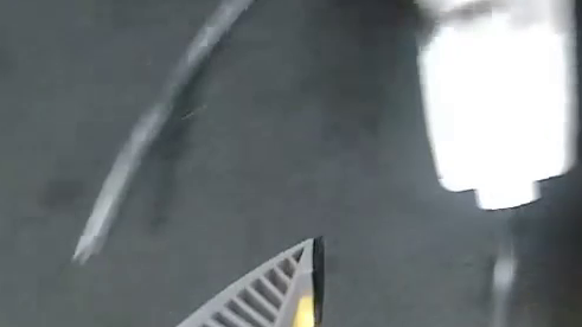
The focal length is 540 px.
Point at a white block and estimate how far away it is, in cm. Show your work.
Pixel: (496, 85)
Edge pixels: (420, 87), (577, 83)
Size in pixels = sqrt((577 - 420)^2 + (87 - 83)^2) = 157 px
Real size ≈ 4.0 cm
Depth = focal length * real size / size in pixels = 540 * 4.0 / 157 = 13.8 cm
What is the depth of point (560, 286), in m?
0.159
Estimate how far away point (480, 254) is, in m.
0.161
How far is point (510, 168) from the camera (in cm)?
14.8
